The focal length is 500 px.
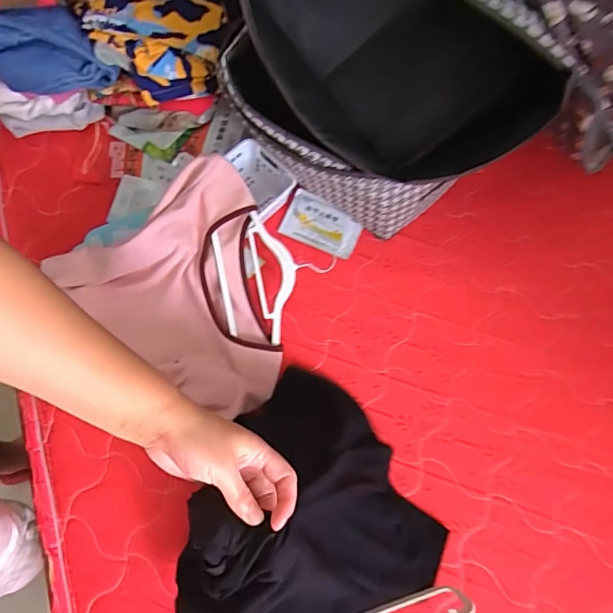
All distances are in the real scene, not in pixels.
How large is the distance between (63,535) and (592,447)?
0.827 meters

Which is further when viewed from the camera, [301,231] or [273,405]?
[301,231]

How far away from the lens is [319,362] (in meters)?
0.846

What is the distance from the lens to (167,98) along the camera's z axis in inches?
35.47

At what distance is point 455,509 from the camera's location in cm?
78.5

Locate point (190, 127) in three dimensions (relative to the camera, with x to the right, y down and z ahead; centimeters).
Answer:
(-22.3, -34.2, 95.0)

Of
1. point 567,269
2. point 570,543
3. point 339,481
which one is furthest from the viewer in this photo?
point 567,269

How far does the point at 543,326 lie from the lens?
86.7cm

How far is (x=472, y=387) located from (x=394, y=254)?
260 millimetres

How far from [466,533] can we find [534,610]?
133 millimetres

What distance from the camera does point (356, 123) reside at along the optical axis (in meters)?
0.798

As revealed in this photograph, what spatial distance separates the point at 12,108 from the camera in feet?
2.931

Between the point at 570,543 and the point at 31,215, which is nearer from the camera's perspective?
the point at 570,543

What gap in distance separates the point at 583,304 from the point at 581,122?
1.071ft

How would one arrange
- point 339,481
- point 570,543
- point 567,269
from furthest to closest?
point 567,269
point 570,543
point 339,481

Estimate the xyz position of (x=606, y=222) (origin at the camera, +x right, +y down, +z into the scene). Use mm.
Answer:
(531, -149, 917)

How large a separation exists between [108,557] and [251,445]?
1.593 feet

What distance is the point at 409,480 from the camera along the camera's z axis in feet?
2.619

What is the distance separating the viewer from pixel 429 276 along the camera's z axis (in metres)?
0.889

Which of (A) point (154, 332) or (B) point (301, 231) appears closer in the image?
(A) point (154, 332)

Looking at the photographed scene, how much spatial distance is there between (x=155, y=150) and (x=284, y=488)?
73.8 cm

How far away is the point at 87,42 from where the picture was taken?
828 millimetres

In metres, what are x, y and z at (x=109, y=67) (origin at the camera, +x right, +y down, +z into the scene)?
(-0.344, -0.417, 0.857)
